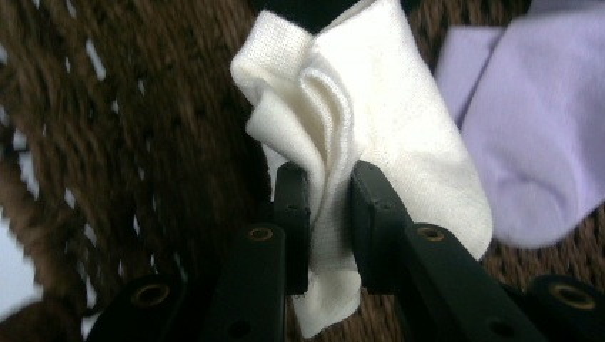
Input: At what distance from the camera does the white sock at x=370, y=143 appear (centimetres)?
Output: 9.8
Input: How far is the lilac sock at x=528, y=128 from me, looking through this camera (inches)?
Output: 5.8
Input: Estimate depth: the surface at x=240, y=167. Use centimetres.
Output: 14.5
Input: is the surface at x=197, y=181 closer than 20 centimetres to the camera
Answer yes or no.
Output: Yes.
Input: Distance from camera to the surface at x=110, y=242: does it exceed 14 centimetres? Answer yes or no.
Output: No.
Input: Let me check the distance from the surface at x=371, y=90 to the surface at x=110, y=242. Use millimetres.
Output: 98
